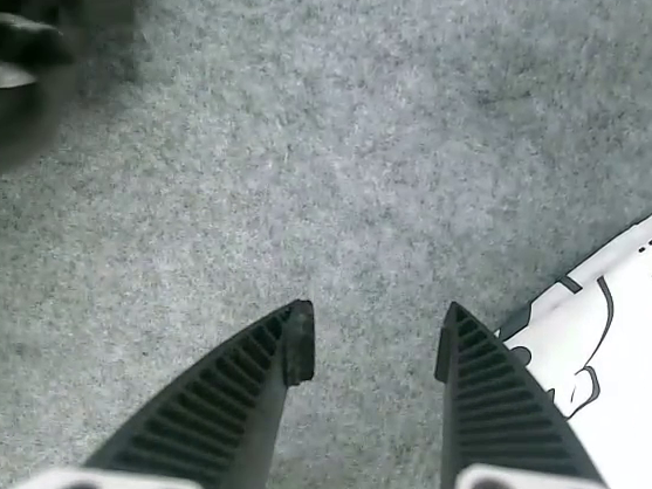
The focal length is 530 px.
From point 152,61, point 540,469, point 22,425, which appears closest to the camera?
point 540,469

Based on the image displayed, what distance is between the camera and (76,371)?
0.269 m

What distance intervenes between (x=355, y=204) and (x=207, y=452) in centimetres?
16.8

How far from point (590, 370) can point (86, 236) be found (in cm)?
23.8

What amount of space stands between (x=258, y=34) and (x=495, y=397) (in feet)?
0.594

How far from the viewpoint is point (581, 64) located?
226mm

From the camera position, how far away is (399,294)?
0.256 m

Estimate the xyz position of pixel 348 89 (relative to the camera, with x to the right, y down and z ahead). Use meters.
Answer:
(0.010, -0.067, 0.229)

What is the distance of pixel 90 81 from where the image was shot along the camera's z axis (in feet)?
0.751

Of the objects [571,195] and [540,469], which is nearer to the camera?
[540,469]

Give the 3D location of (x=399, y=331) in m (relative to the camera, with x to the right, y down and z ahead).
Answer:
(0.036, 0.043, 0.262)

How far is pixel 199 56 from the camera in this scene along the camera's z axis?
22.6 centimetres

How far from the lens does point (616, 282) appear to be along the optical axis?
22.9 centimetres

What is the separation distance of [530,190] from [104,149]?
0.632ft

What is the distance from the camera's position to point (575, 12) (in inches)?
8.67

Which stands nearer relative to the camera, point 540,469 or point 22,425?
point 540,469

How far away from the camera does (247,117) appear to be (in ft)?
0.764

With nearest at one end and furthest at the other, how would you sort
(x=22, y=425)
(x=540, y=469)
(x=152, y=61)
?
(x=540, y=469) < (x=152, y=61) < (x=22, y=425)

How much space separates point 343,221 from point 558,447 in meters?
0.170

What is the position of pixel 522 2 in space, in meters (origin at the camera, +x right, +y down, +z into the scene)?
(0.082, -0.101, 0.219)

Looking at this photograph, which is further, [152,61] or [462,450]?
[152,61]

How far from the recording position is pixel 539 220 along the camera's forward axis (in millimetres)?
245

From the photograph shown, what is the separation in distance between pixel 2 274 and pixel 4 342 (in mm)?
35
